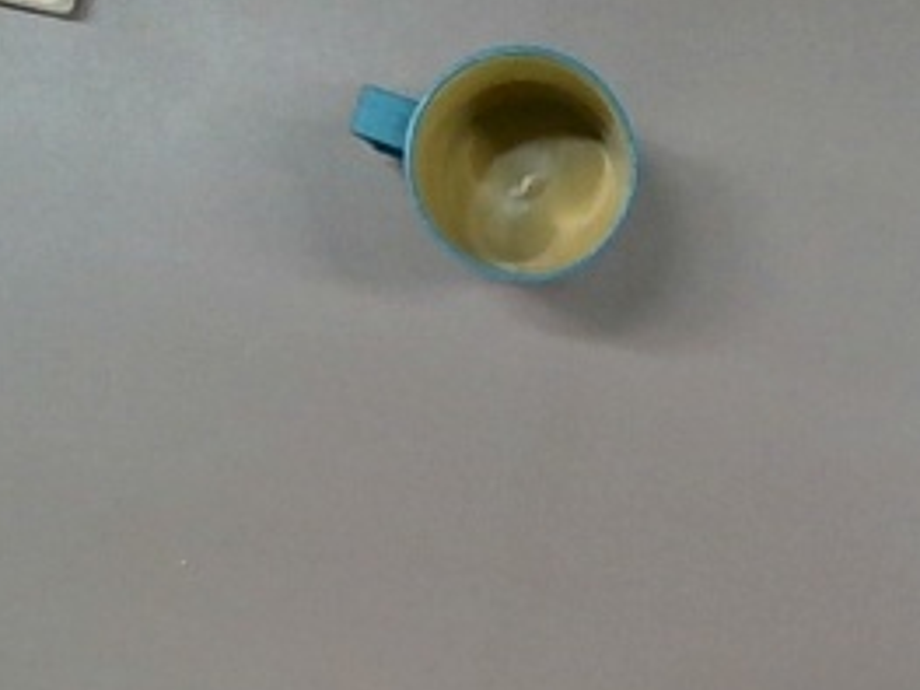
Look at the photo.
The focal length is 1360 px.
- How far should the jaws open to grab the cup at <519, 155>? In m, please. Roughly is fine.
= 0.08
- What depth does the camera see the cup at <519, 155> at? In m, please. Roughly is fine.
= 0.55
